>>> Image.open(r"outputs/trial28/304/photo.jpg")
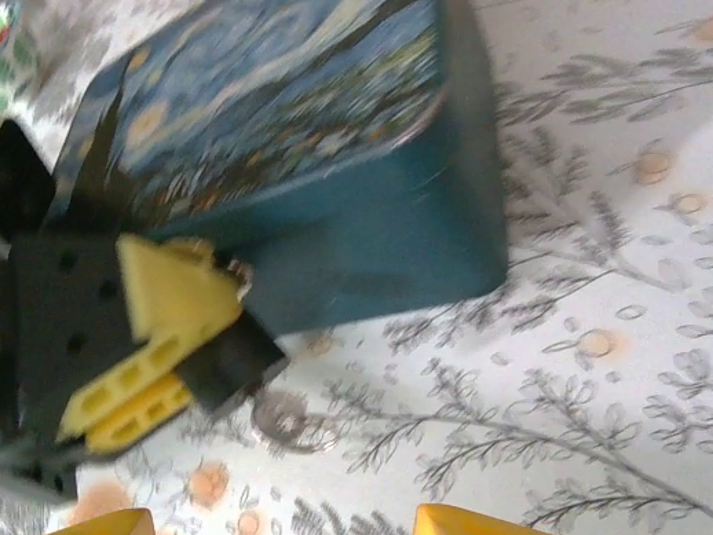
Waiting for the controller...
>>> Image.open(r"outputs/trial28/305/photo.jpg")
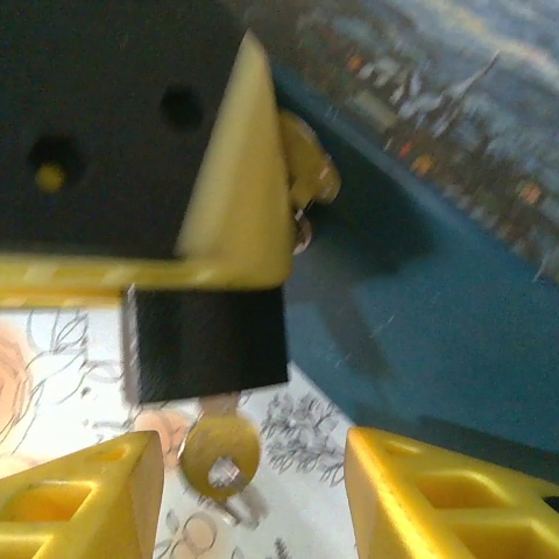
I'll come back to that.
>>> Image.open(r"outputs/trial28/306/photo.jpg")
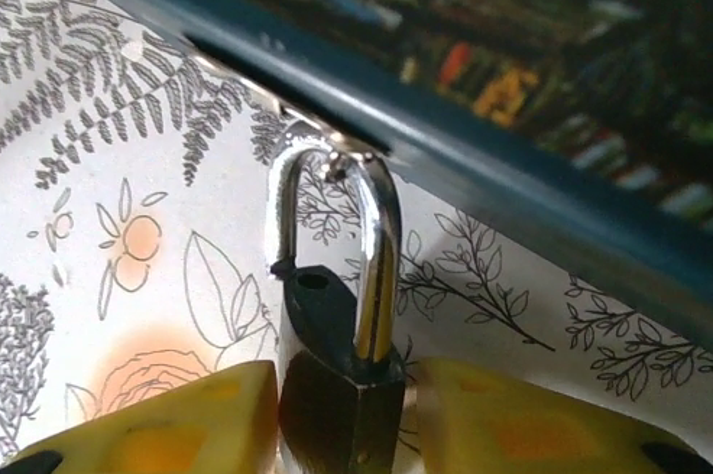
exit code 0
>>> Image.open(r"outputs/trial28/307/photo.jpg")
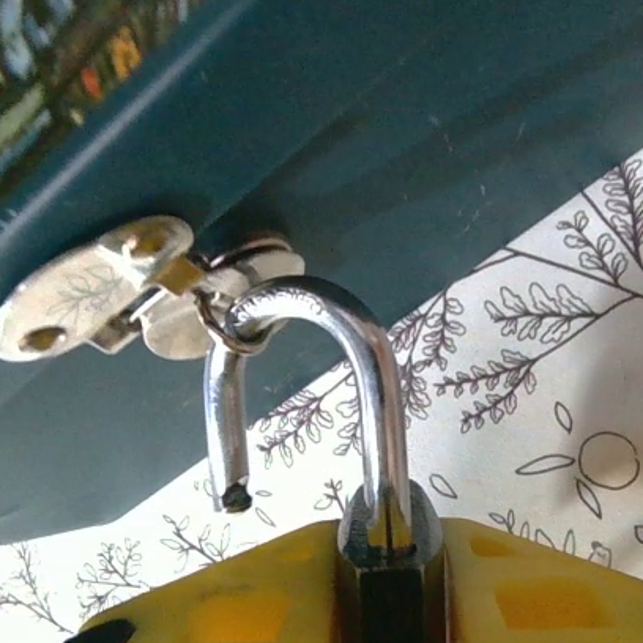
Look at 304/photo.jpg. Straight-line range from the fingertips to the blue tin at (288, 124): 0.11 meters.
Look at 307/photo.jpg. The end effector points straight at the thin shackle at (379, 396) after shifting 0.00 meters left and 0.03 meters up.
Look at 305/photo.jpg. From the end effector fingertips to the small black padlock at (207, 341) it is 0.04 meters.
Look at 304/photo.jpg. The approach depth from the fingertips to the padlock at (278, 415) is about 0.11 meters.
